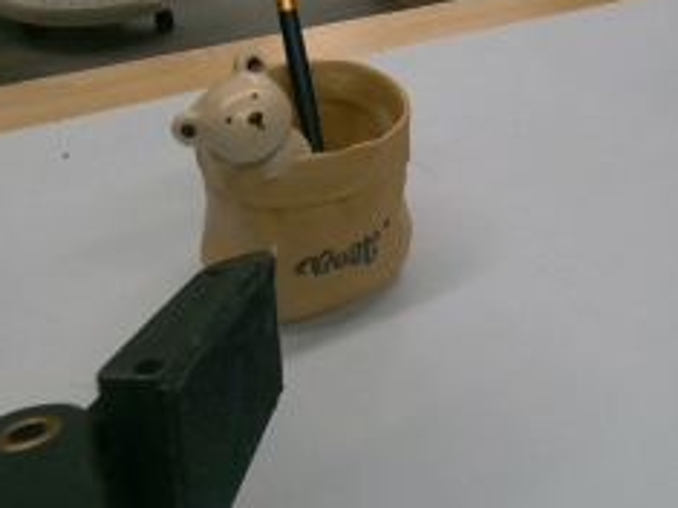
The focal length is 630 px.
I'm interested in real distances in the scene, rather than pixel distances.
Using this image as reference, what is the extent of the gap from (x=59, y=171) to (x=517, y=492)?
0.267m

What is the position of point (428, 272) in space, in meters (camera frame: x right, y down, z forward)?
(0.040, 0.008, 0.273)

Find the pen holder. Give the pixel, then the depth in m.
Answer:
[307, 191], 0.212 m

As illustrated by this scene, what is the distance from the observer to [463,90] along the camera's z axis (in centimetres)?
38.5

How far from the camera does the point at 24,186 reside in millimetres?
328

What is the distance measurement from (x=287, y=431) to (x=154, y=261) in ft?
0.350

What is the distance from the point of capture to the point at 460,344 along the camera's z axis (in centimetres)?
24.3

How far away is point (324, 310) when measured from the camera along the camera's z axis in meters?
0.251

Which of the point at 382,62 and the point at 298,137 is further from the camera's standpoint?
the point at 382,62

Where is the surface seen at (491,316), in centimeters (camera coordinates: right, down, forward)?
(6.3, 2.6, 25.3)

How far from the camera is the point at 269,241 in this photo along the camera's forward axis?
223mm

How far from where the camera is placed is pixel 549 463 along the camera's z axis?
20.5 cm

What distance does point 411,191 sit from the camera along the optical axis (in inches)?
12.39

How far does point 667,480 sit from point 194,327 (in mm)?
186

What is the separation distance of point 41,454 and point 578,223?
270 mm

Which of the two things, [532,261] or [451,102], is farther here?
[451,102]

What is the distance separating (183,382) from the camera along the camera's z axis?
7.0 centimetres
